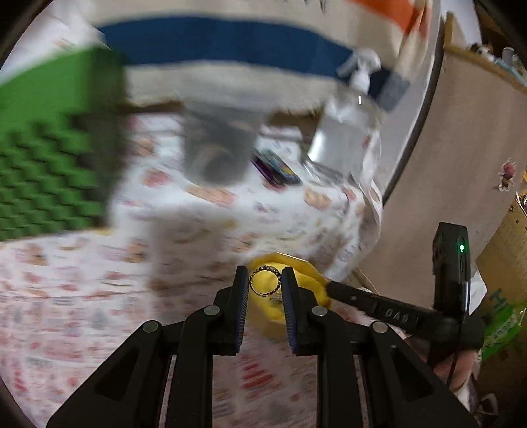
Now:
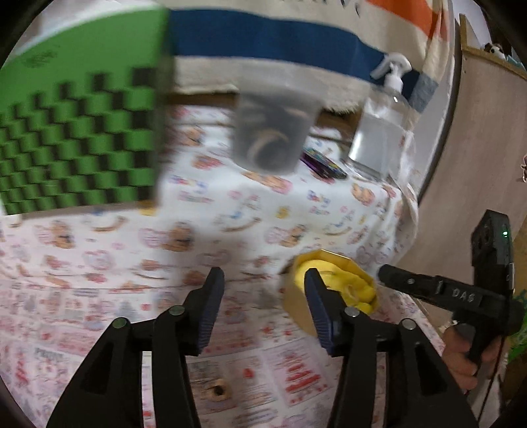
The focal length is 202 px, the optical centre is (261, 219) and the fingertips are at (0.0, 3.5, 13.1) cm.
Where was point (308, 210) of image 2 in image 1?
[256, 220]
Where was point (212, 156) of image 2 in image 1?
[163, 169]
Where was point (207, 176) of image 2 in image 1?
[154, 196]
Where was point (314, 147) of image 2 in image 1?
[271, 148]
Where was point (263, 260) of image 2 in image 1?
[218, 265]
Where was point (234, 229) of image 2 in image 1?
[184, 241]
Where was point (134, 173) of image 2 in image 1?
[83, 206]
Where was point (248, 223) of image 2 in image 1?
[197, 235]
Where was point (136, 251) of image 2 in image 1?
[100, 264]
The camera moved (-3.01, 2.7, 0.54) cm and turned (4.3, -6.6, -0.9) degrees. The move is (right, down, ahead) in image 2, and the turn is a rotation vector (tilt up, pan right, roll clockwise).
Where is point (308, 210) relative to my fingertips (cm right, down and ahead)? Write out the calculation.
Match in image 1: (256, 220)
Lens distortion: small
Corrected for the turn = (256, 220) rotated by (-4.3, 6.6, 0.9) degrees = (279, 235)
Shift in x = 279 - 308 = -29 px
Pixels from centre = 279 - 261 = 18 px
Depth = (focal length × move right - pixels from centre × move ahead) / shift = (202 × (-3.01) - 18 × 0.54) / (-29) = (-608.02 - 9.72) / (-29) = -617.74 / (-29) = 21.3 cm
Right of the camera = (x - centre x) × depth / focal length = (308 - 261) × 21.3 / 202 = 5.0 cm
Down from the camera = (y - centre y) × depth / focal length = (210 - 219) × 21.3 / 202 = -0.9 cm
Offset = (right, down, depth) - fingertips = (5.0, -0.9, 21.3) - (0.0, 3.5, 13.1) = (5.0, -4.4, 8.2) cm
Between the fingers? no
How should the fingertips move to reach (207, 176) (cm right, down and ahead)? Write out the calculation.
Match in image 1: (154, 196)
Lens distortion: noticeable, but triangulation still works here
Corrected for the turn = (154, 196) rotated by (-4.3, 6.6, 0.9) degrees = (183, 211)
Shift in y = 211 - 176 = 35 px
Pixels from centre = 211 - 219 = -8 px
Depth = (focal length × move down - pixels from centre × move ahead) / shift = (202 × 2.7 - (-8) × 0.54) / 35 = (545.4 - (-4.32)) / 35 = 549.72 / 35 = 15.7 cm
Right of the camera ≈ -4.4 cm
Down from the camera ≈ -3.5 cm
Offset = (right, down, depth) - fingertips = (-4.4, -3.5, 15.7) - (0.0, 3.5, 13.1) = (-4.4, -7.0, 2.6) cm
Between the fingers? no
